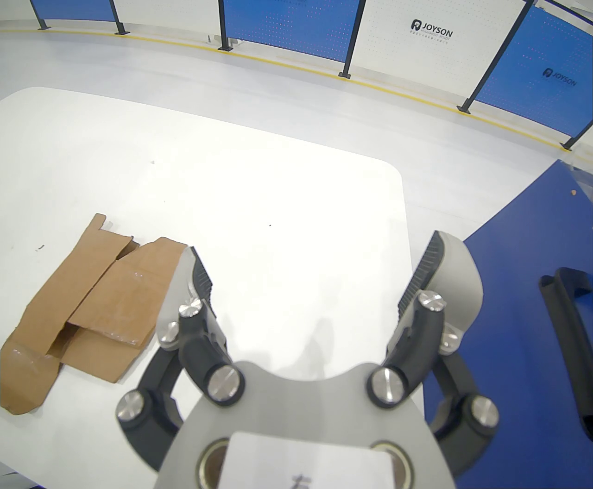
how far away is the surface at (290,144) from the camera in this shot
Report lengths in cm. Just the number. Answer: 48.7
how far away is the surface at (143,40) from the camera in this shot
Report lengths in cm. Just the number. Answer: 253.6
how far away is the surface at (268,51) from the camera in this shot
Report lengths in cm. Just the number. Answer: 264.5
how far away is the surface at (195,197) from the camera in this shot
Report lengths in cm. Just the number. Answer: 35.7
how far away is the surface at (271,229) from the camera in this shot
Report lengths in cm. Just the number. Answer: 34.4
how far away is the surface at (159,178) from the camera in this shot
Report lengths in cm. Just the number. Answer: 36.8
